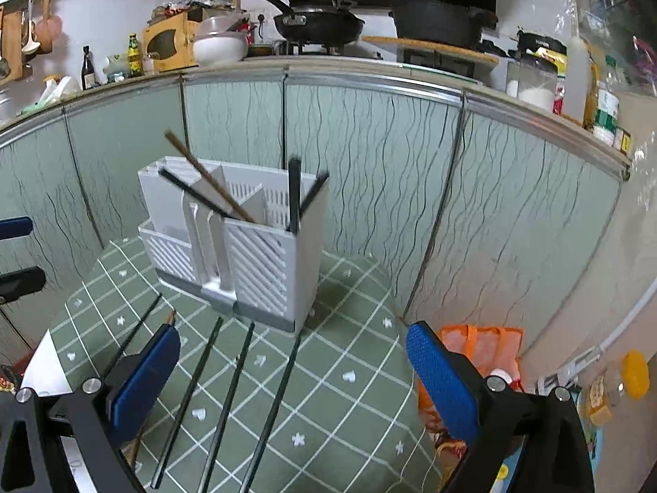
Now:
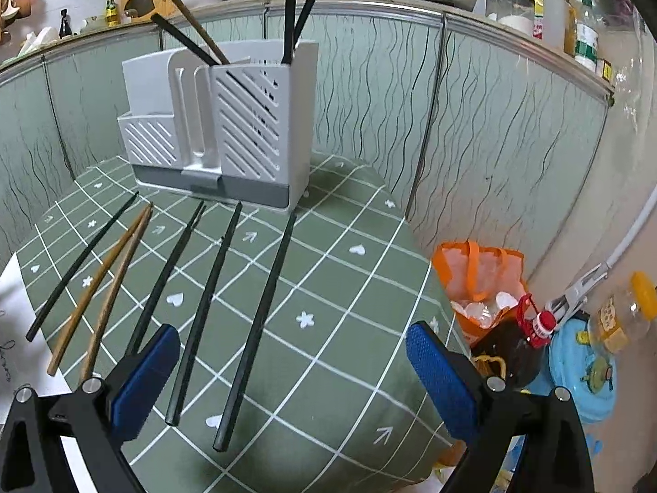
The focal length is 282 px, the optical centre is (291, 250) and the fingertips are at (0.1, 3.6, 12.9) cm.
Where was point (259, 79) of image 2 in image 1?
[268, 241]
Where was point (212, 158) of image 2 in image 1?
[227, 282]
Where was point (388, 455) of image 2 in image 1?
out of view
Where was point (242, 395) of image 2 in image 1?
[248, 489]
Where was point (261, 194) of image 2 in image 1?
[271, 320]
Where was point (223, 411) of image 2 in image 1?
out of view
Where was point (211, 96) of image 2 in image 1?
[225, 240]
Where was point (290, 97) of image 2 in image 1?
[296, 257]
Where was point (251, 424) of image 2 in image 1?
out of view
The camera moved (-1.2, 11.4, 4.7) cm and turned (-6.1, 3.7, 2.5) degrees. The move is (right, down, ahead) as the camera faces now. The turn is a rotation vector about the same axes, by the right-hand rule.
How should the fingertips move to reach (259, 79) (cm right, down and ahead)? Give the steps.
In image 1: (268, 241)
Lens distortion: too large to triangulate
Depth ≈ 21.4 cm
Right of the camera ≈ -2.9 cm
Down from the camera ≈ -15.1 cm
Offset = (right, down, depth) - fingertips = (-2.9, -15.1, 21.4) - (0.1, 3.6, 12.9) = (-3.0, -18.7, 8.5) cm
Between the fingers? no
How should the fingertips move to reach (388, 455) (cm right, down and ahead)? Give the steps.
In image 1: out of view, so can't triangulate
Depth ≈ 15.0 cm
Right of the camera ≈ 6.8 cm
Down from the camera ≈ 14.4 cm
Offset = (right, down, depth) - fingertips = (6.8, 14.4, 15.0) - (0.1, 3.6, 12.9) = (6.7, 10.8, 2.1) cm
Between the fingers? no
